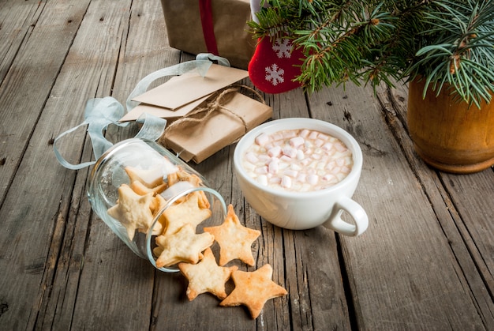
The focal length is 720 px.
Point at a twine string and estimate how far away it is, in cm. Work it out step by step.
Location: (211, 110)
Edge pixels: (164, 130), (257, 92)
Size in pixels = sqrt((257 - 164)^2 + (130 - 92)^2) = 100 px
Actual size ≈ 10.4 cm
Distance from the camera = focal length * actual size / size in pixels = 720 * 10.4 / 100 = 74.9 cm
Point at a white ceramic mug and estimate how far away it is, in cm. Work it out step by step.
Location: (311, 200)
Edge pixels: (235, 149), (368, 220)
Size in pixels = sqrt((368 - 235)^2 + (220 - 149)^2) = 151 px
Actual size ≈ 12.4 cm
Distance from the camera = focal length * actual size / size in pixels = 720 * 12.4 / 151 = 59.1 cm
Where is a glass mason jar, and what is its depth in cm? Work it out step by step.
Location: (147, 193)
Edge pixels: (91, 173), (222, 220)
Size in pixels = sqrt((222 - 91)^2 + (220 - 173)^2) = 139 px
Actual size ≈ 11.9 cm
Distance from the camera = focal length * actual size / size in pixels = 720 * 11.9 / 139 = 61.6 cm
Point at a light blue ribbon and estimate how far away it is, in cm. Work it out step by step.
Location: (117, 111)
Edge pixels: (58, 157), (217, 56)
Size in pixels = sqrt((217 - 58)^2 + (157 - 56)^2) = 188 px
Actual size ≈ 19.5 cm
Distance from the camera = focal length * actual size / size in pixels = 720 * 19.5 / 188 = 74.7 cm
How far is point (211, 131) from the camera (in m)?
0.722
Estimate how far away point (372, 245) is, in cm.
61.9
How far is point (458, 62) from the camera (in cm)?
56.7
